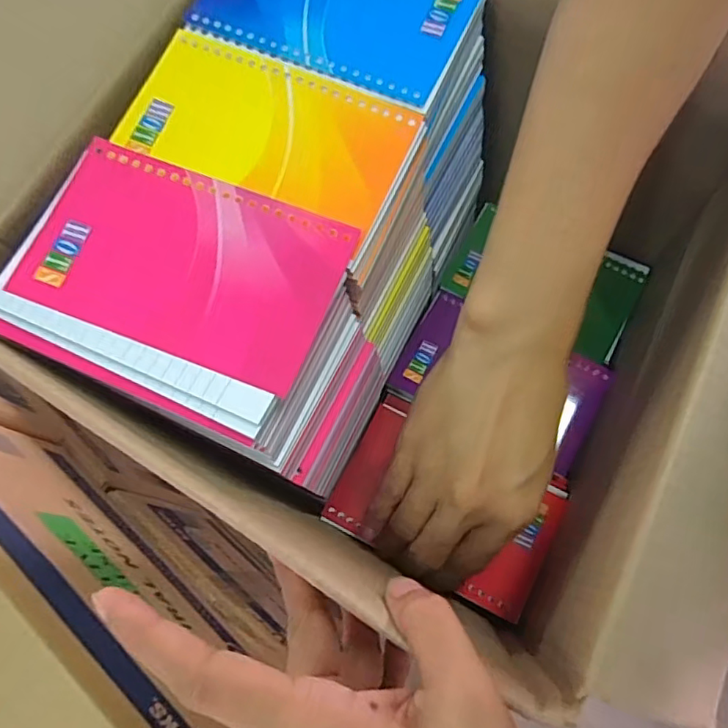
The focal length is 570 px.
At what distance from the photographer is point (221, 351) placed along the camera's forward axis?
0.758 feet

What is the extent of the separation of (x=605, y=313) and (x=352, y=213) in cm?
23.1

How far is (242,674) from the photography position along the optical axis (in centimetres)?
17.1

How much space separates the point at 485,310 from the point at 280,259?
3.50 inches

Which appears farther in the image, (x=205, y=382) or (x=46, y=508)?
(x=46, y=508)

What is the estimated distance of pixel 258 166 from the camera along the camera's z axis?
0.256 m

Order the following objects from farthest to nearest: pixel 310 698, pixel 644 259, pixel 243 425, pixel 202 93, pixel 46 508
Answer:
pixel 46 508
pixel 644 259
pixel 202 93
pixel 243 425
pixel 310 698

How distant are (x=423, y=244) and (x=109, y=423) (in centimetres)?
19.2

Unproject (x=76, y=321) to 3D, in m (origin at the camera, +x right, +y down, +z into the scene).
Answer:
(-0.115, -0.016, 0.238)

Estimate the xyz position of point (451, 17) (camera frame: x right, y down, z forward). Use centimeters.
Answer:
(4.3, -16.5, 27.7)

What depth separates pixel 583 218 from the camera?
0.226 meters

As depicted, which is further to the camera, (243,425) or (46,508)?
(46,508)

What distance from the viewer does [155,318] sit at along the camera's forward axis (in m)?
0.237

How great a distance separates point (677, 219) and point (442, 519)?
258mm

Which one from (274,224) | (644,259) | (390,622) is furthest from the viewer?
(644,259)

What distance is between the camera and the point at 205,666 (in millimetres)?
171

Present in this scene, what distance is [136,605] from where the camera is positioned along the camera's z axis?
184 mm

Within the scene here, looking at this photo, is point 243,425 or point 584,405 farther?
point 584,405

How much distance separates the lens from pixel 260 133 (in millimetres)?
263

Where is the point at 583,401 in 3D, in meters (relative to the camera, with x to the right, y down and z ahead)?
(0.144, 0.025, 0.363)

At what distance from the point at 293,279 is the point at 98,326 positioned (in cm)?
8.0

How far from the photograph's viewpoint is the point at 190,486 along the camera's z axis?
0.213 meters

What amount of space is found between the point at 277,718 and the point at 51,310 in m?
0.178
